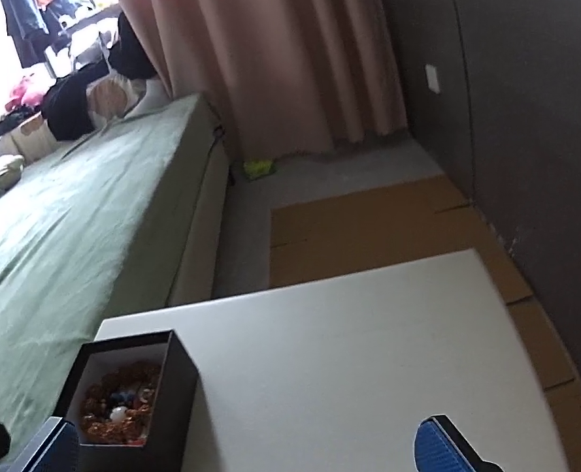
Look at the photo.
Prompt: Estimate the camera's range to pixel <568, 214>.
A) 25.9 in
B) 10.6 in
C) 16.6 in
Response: A) 25.9 in

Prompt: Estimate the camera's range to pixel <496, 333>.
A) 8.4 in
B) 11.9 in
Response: B) 11.9 in

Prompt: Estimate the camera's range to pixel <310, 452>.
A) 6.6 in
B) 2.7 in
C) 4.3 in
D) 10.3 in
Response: D) 10.3 in

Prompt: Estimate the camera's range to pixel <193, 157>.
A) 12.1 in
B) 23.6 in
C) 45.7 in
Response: C) 45.7 in

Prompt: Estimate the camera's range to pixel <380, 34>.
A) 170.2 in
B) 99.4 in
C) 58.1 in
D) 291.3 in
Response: C) 58.1 in

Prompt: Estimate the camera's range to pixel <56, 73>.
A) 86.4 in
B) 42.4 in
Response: A) 86.4 in

